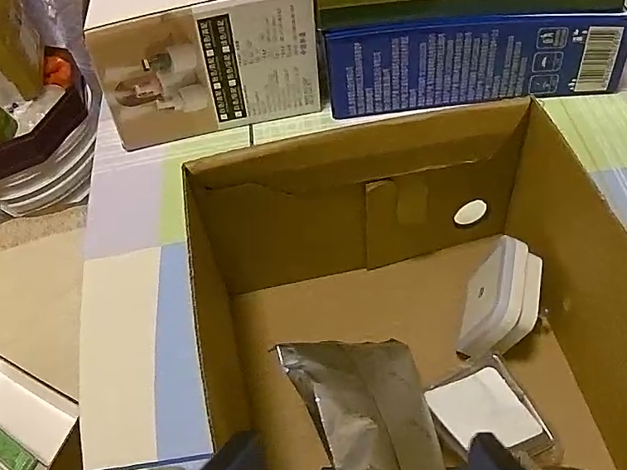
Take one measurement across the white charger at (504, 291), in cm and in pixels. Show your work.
Physical span ≈ 7.1 cm
Edges: (492, 355), (515, 239)
Span in the image = √((515 - 492)² + (355 - 239)²) = 118 px
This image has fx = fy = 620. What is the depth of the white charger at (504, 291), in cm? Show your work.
Depth = focal length · physical span / span in the image = 620 · 7.1 / 118 = 37.3 cm
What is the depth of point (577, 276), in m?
0.345
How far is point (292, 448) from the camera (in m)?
0.362
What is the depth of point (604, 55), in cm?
50.4
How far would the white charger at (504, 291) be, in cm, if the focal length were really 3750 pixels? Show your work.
Depth = focal length · physical span / span in the image = 3750 · 7.1 / 118 = 225.6 cm
